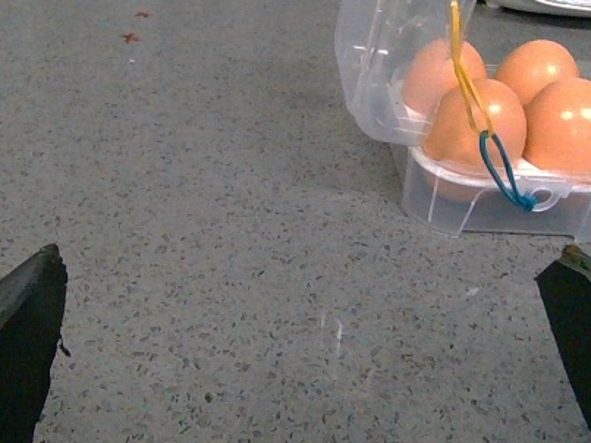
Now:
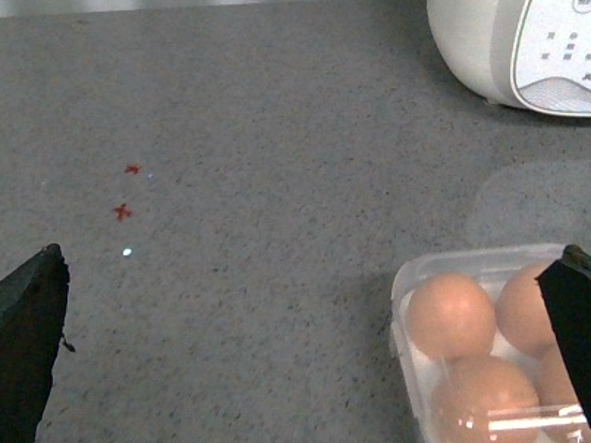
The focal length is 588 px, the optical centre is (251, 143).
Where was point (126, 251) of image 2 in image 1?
[131, 59]
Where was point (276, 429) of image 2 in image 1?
[263, 171]
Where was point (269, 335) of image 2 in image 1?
[262, 117]
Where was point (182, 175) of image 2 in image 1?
[190, 21]
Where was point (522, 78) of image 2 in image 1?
out of view
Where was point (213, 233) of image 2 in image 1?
[215, 56]
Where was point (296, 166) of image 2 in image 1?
[300, 25]
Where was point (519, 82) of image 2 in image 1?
out of view
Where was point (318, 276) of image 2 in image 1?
[314, 88]
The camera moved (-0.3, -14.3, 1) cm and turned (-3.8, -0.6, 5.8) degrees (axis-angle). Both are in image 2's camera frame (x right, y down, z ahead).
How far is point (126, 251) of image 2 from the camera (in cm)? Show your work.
Same point in image 1: (131, 59)
Lens distortion: small
Without the rotation = (131, 59) rotated by (3.8, 0.6, -5.8) degrees = (126, 31)
Disparity in y = 31 - 251 = -220 px
Pixels from centre = 31 - 143 = -112 px
Depth = (focal length * move down - pixels from centre * move ahead) / disparity = (588 * (-14.3) - (-112) * 1) / (-220) = (-8408.4 - (-112)) / (-220) = -8296.4 / (-220) = 37.7 cm
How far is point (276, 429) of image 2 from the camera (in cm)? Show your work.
Same point in image 1: (263, 171)
Lens distortion: small
Without the rotation = (263, 171) rotated by (3.8, 0.6, -5.8) degrees = (270, 130)
Disparity in y = 130 - 429 = -299 px
Pixels from centre = 130 - 143 = -13 px
Depth = (focal length * move down - pixels from centre * move ahead) / disparity = (588 * (-14.3) - (-13) * 1) / (-299) = (-8408.4 - (-13)) / (-299) = -8395.4 / (-299) = 28.1 cm
